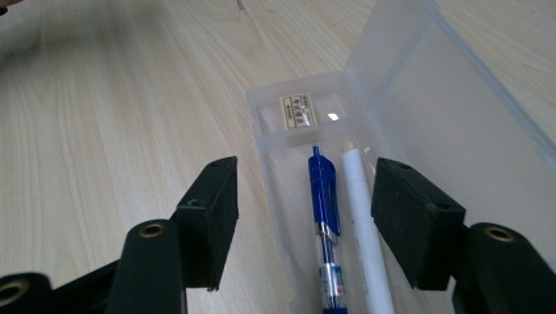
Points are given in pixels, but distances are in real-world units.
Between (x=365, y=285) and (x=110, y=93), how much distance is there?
0.24 m

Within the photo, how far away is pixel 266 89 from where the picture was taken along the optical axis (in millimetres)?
206

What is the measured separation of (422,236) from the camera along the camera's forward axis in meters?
0.07

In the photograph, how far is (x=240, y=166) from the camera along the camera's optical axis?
19.3 centimetres

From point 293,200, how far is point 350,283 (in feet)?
0.18

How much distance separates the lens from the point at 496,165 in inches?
4.21

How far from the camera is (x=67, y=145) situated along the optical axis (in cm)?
21.1

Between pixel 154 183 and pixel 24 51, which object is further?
pixel 24 51

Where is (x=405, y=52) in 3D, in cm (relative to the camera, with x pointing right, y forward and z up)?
(6.6, 14.6, 5.4)

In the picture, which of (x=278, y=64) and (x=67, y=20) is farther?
(x=67, y=20)

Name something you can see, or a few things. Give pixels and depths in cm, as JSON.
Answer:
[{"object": "tray", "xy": [304, 216], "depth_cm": 17.3}, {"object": "white pen", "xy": [359, 202], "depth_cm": 16.2}, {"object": "small labelled eraser", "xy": [298, 110], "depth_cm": 19.8}, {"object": "blue pen", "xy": [324, 196], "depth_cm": 16.7}]

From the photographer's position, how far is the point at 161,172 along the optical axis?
0.19 meters

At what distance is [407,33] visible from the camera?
14.4cm

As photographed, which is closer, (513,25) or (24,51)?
(513,25)

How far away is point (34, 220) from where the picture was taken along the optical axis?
0.18m

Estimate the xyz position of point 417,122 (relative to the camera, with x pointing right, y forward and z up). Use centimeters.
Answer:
(7.1, 14.4, 1.8)

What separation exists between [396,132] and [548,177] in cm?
7.6

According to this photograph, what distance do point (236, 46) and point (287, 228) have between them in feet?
0.56
